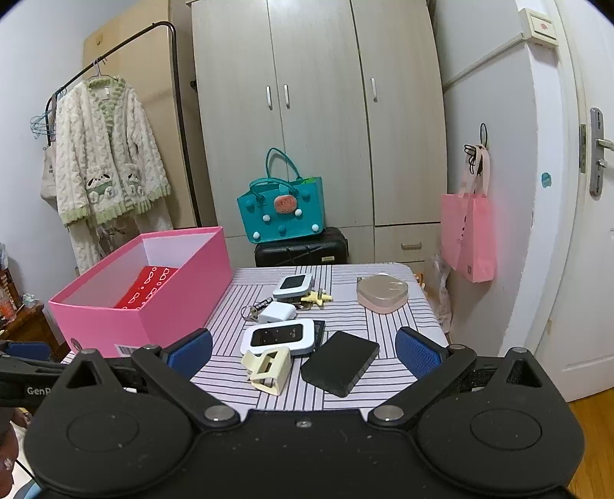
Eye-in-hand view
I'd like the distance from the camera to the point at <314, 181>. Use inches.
42.5 inches

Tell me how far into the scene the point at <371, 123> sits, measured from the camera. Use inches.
42.4 inches

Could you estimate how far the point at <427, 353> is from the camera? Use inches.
3.8 inches

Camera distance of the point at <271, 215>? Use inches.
42.6 inches

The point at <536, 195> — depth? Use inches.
20.2 inches

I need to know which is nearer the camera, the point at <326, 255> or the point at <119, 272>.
the point at <119, 272>

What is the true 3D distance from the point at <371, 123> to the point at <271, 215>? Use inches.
22.7 inches

